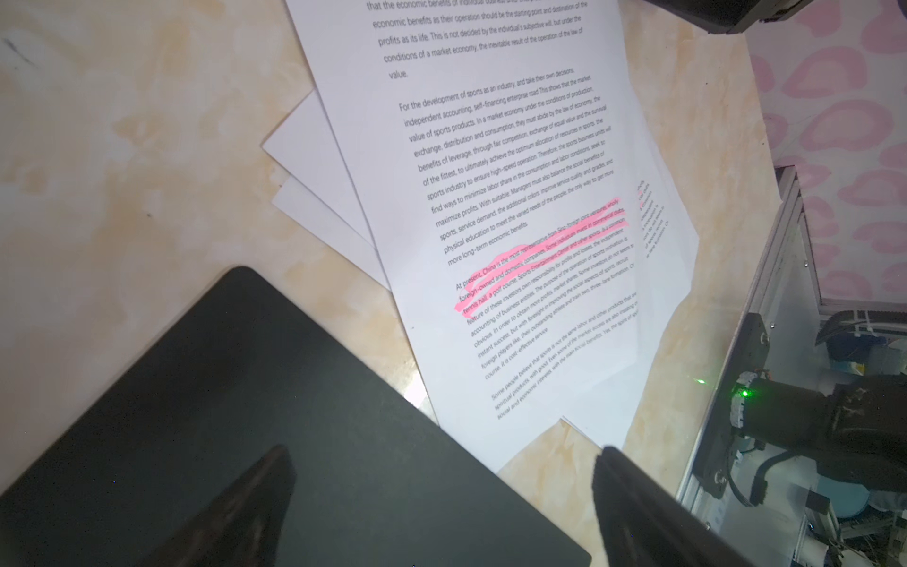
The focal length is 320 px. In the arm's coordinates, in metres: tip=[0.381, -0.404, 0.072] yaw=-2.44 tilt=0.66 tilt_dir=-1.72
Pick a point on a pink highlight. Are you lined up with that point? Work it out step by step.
Pink highlight: pixel (515, 266)
Going straight down, the gripper lands at: (374, 398)
Gap right in the image ≈ 0.085 m
Gap up in the image ≈ 0.055 m
Image right, in the arm's axes = (cos(yaw), sin(yaw)) = (cos(-2.44), sin(-2.44)) = (-0.764, -0.645)
Image up, in the arm's axes = (-sin(yaw), cos(yaw)) = (0.645, -0.764)
Move = gap right × image right + gap up × image up = 0.085 × (-0.764, -0.645) + 0.055 × (0.645, -0.764) = (-0.029, -0.097) m
New position = tip + move = (0.381, -0.404) + (-0.029, -0.097) = (0.352, -0.501) m
Distance to move = √((-0.029)² + (-0.097)²) = 0.101 m
Lined up (within 0.02 m)? 0.101 ≥ 0.02, so no
